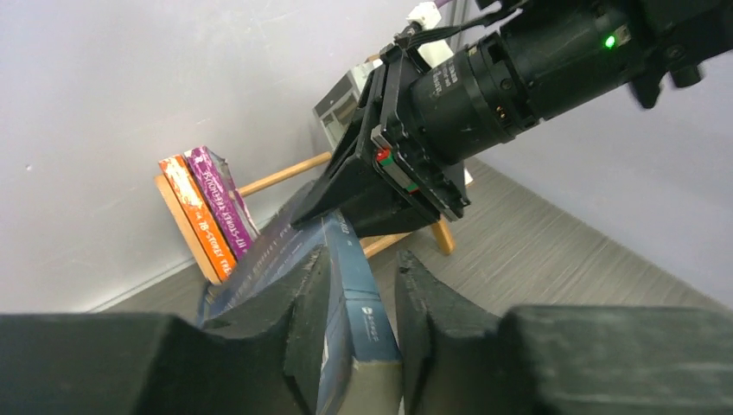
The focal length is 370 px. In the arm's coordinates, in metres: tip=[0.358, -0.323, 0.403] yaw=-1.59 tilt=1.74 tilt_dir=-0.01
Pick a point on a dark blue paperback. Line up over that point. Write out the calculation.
Dark blue paperback: pixel (360, 389)
Spot straight below the gripper: (360, 296)
Offset right in the image ≈ 0.000 m
Offset up in the image ≈ -0.043 m
Image right, in the arm's axes = (cos(yaw), sin(yaw)) = (cos(-1.59), sin(-1.59)) = (-0.019, -1.000)
Image up, in the arm's axes = (-sin(yaw), cos(yaw)) = (1.000, -0.019)
Move = offset right × image right + offset up × image up = 0.000 × (-0.019, -1.000) + (-0.043) × (1.000, -0.019) = (-0.043, 0.001) m
Target = tip + move = (0.358, -0.323) + (-0.043, 0.001) = (0.315, -0.322) m
Distance to move = √((-0.043)² + 0.001²) = 0.043 m
Already lined up (within 0.02 m)? 0.043 ≥ 0.02, so no
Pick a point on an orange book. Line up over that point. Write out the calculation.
Orange book: pixel (174, 166)
Spot straight below the gripper: (360, 296)
Offset right in the image ≈ -0.202 m
Offset up in the image ≈ 0.229 m
Image right, in the arm's axes = (cos(yaw), sin(yaw)) = (cos(-1.59), sin(-1.59)) = (-0.019, -1.000)
Image up, in the arm's axes = (-sin(yaw), cos(yaw)) = (1.000, -0.019)
Move = offset right × image right + offset up × image up = -0.202 × (-0.019, -1.000) + 0.229 × (1.000, -0.019) = (0.233, 0.198) m
Target = tip + move = (0.358, -0.323) + (0.233, 0.198) = (0.591, -0.125) m
Distance to move = √(0.233² + 0.198²) = 0.306 m
Already lined up (within 0.02 m)? 0.306 ≥ 0.02, so no
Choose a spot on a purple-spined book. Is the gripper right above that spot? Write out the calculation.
Purple-spined book: pixel (207, 164)
Spot straight below the gripper: (360, 296)
Offset right in the image ≈ -0.174 m
Offset up in the image ≈ 0.243 m
Image right, in the arm's axes = (cos(yaw), sin(yaw)) = (cos(-1.59), sin(-1.59)) = (-0.019, -1.000)
Image up, in the arm's axes = (-sin(yaw), cos(yaw)) = (1.000, -0.019)
Move = offset right × image right + offset up × image up = -0.174 × (-0.019, -1.000) + 0.243 × (1.000, -0.019) = (0.246, 0.169) m
Target = tip + move = (0.358, -0.323) + (0.246, 0.169) = (0.604, -0.154) m
Distance to move = √(0.246² + 0.169²) = 0.298 m
Lined up (within 0.02 m)? 0.298 ≥ 0.02, so no
